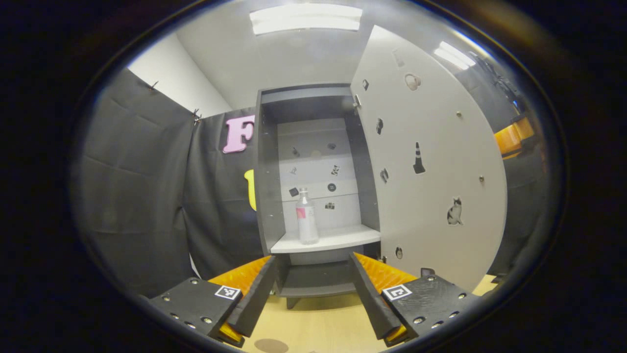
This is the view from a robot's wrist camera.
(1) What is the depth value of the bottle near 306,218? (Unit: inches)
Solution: 19.1 in.
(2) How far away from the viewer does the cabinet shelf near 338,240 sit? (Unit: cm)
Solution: I'd estimate 46.9 cm.
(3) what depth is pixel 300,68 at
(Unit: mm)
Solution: The camera is 1784 mm from pixel 300,68.
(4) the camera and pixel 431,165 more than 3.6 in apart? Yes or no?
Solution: yes
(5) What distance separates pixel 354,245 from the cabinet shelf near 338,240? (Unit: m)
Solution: The distance is about 0.060 m.
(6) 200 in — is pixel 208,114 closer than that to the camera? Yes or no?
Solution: yes
